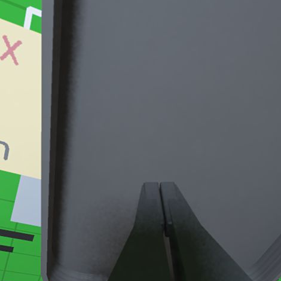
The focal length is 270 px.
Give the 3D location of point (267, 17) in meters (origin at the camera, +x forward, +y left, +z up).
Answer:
(0.110, -0.051, 0.050)

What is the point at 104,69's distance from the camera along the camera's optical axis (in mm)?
117

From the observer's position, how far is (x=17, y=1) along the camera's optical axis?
101 mm

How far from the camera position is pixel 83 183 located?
157mm

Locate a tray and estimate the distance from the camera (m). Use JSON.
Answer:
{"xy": [180, 123], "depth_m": 0.137}

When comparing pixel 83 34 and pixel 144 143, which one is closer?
pixel 83 34

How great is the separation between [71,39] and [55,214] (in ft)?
0.371

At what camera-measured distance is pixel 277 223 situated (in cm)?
19.5

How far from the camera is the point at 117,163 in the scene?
0.491ft

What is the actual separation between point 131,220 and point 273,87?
117 mm

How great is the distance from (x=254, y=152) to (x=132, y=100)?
0.253 feet

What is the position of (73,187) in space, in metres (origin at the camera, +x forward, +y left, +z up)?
(0.158, 0.040, -0.028)

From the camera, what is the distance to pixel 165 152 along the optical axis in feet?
0.485

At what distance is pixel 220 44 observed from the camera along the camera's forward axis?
4.53 inches

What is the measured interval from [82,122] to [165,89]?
44 millimetres

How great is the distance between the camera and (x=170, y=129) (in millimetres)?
139
